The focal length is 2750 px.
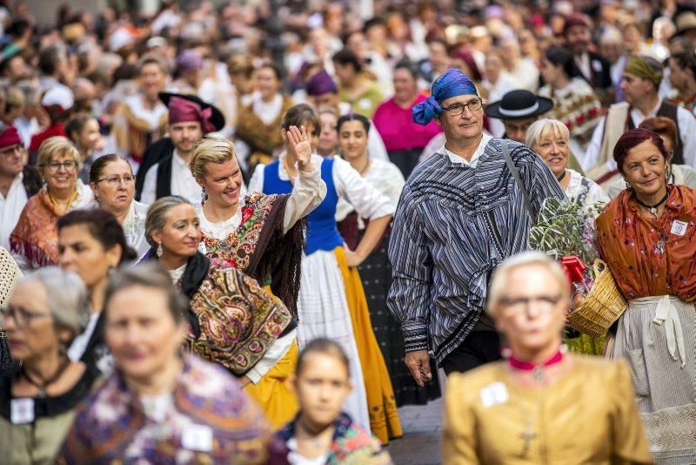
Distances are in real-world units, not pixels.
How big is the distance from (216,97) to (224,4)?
1222 inches

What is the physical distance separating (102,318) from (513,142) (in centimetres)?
372

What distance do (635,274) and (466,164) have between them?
1283mm

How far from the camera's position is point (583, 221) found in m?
14.9

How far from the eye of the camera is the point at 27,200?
20391mm

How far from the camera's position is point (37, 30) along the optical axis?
45187 millimetres

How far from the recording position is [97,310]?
11.6 m

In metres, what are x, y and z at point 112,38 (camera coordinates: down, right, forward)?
(-2.98, -3.62, 42.34)

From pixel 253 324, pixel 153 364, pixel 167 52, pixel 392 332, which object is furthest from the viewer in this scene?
pixel 167 52

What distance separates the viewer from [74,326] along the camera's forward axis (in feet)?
34.9

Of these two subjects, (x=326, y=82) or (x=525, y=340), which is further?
(x=326, y=82)

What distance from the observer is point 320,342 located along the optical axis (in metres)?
10.5

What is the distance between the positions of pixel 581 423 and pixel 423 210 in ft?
14.9

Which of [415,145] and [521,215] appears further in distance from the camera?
[415,145]

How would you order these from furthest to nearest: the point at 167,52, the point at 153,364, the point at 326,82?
the point at 167,52
the point at 326,82
the point at 153,364

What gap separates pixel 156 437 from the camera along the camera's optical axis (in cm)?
905

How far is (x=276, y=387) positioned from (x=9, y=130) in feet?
25.0

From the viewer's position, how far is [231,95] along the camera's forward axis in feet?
99.0

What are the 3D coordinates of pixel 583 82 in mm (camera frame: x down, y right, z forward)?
(-1360, 2132, 24937)

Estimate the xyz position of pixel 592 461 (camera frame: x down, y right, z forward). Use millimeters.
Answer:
(815, 870, 9781)

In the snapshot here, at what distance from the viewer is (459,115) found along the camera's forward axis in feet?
46.6

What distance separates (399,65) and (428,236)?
12.6 meters

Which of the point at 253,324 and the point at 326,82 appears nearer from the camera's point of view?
the point at 253,324
